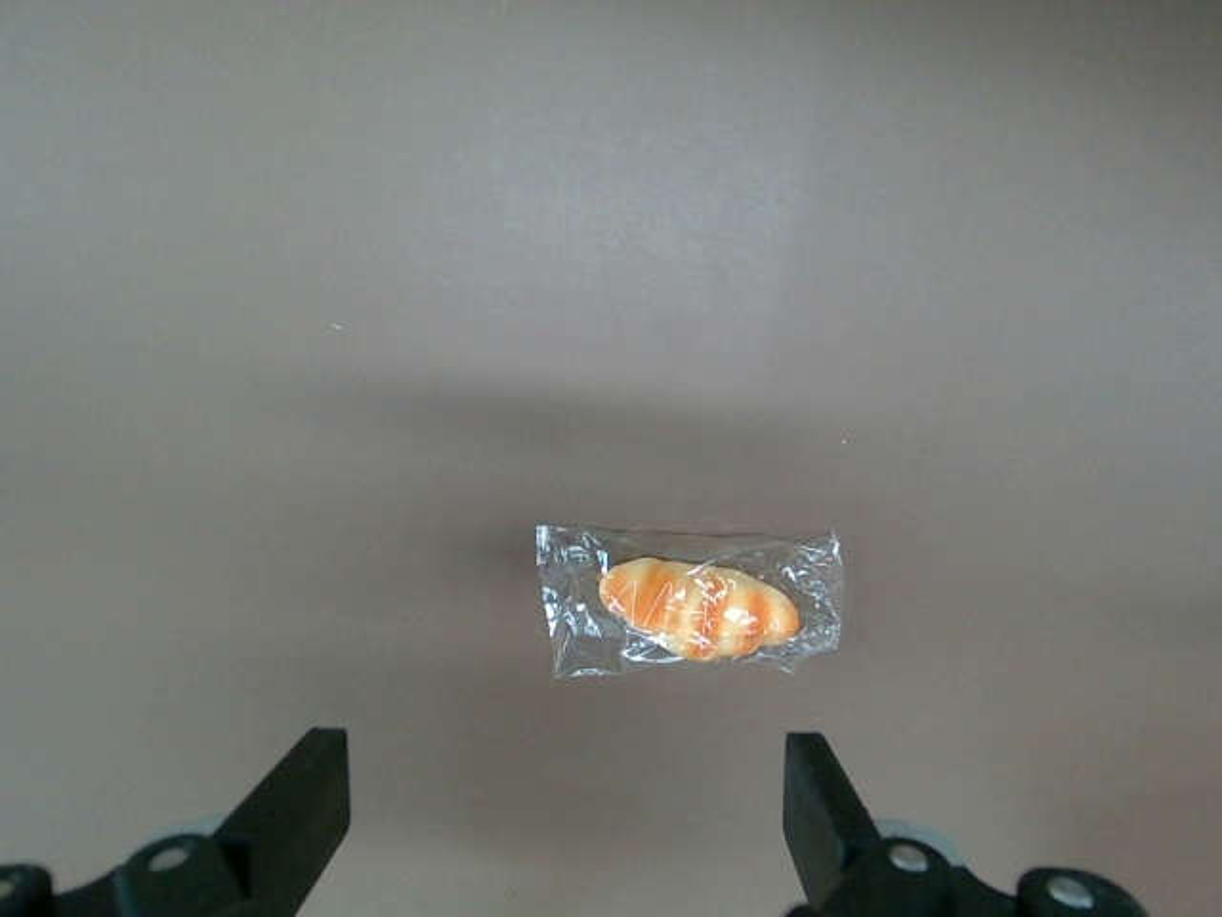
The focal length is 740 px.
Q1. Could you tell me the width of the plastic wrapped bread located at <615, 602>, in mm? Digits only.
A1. 81

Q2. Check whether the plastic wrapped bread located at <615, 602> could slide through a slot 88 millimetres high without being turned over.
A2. Yes.

